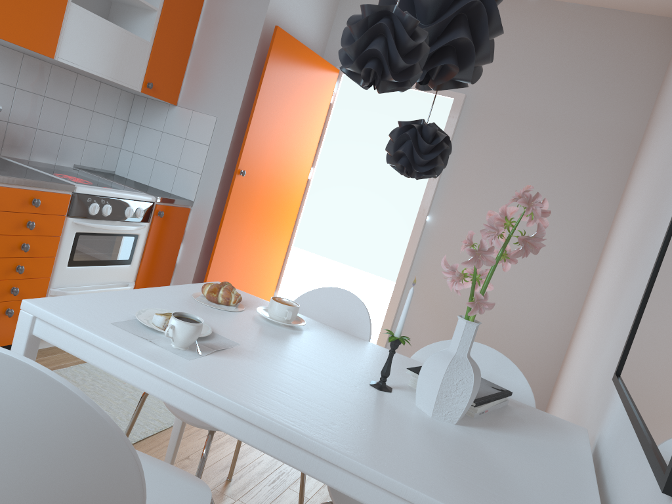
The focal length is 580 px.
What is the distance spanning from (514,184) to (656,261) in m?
2.39

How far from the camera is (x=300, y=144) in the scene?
4.10 meters

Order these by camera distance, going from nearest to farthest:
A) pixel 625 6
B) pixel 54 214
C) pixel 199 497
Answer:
pixel 199 497
pixel 54 214
pixel 625 6

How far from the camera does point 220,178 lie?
3.63 metres

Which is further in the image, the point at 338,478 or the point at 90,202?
the point at 90,202

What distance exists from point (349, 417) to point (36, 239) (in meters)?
2.04

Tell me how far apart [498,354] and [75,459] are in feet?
4.45

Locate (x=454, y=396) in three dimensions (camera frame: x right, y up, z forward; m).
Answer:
(0.31, -0.35, 1.33)

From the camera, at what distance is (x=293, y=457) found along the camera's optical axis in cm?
108

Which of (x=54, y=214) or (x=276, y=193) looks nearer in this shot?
(x=54, y=214)

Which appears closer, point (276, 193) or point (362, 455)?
point (362, 455)

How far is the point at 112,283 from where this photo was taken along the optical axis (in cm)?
324

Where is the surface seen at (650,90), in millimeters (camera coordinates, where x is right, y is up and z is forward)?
(2026, 948, 3549)

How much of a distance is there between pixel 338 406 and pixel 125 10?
3.04 meters

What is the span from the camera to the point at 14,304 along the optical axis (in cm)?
267

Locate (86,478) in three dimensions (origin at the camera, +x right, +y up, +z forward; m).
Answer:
(-0.34, -0.35, 0.87)

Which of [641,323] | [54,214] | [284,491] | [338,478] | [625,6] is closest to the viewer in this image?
[338,478]

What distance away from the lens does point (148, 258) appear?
136 inches

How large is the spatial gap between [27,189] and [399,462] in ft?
7.11

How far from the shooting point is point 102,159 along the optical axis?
3.80 meters

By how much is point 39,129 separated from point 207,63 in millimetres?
1073

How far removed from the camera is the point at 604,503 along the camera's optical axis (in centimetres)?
126

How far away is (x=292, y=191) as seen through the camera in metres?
4.20
